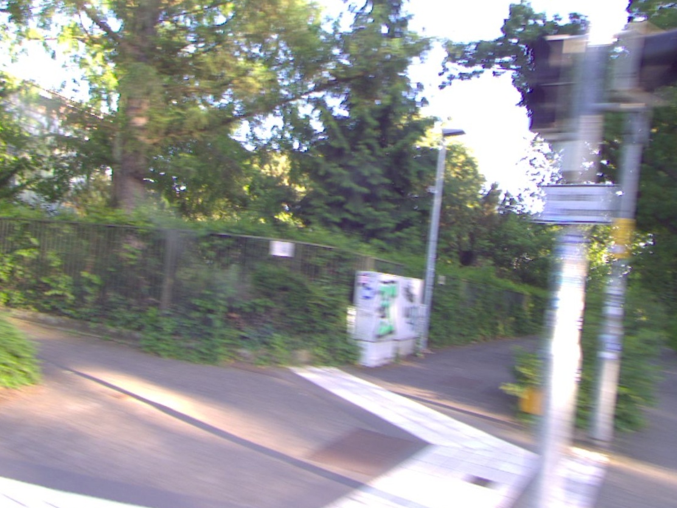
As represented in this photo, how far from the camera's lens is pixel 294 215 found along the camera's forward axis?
17534 millimetres

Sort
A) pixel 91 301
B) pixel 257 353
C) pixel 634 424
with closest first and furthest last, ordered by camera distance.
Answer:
pixel 634 424, pixel 257 353, pixel 91 301

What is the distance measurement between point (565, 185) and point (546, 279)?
45544mm

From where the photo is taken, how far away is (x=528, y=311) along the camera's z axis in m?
26.6

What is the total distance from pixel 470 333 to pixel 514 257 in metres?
28.4

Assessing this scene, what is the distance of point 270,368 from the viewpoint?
28.1ft

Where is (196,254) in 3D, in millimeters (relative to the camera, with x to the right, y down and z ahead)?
(-2367, 15, 9834)

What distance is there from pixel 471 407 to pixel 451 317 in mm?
7720

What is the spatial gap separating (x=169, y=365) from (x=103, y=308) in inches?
84.8

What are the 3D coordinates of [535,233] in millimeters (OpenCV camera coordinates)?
(14897, -1426, 46909)

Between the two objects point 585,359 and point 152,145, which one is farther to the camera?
point 152,145

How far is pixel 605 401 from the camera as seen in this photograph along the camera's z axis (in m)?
6.40

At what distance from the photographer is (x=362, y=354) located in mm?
9639

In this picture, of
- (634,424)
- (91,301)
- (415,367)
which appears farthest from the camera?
(415,367)

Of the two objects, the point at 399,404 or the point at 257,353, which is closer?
the point at 399,404

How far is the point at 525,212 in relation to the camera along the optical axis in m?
48.0

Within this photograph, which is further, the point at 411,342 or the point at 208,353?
the point at 411,342

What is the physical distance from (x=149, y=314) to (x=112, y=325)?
3.29 feet

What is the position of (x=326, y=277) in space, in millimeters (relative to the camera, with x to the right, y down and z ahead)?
(-189, 356, 9503)

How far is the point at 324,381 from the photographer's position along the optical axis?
814 centimetres

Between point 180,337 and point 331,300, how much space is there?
2.35 meters

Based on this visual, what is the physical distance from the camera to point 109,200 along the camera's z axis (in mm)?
25334

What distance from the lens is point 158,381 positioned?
23.0ft
